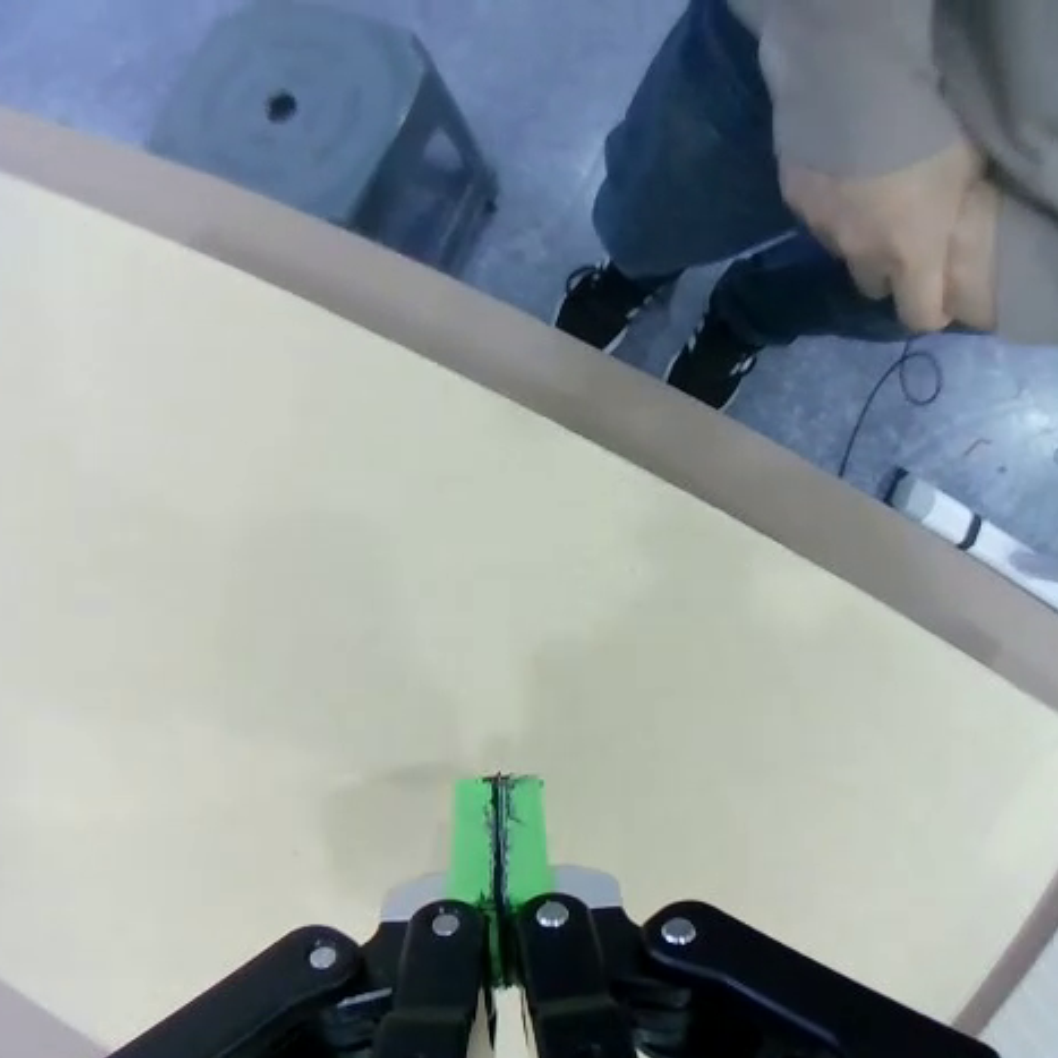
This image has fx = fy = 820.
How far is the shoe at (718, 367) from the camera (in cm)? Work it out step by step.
True size ≈ 9.0 cm
Edges: (686, 345), (740, 383)
Size in the image = √((740 - 686)² + (383 - 345)²) = 66 px
Distance = focal length × true size / size in the image = 820 × 9.0 / 66 = 111.8 cm
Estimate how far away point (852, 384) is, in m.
1.089
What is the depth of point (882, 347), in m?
1.081
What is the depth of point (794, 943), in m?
0.173
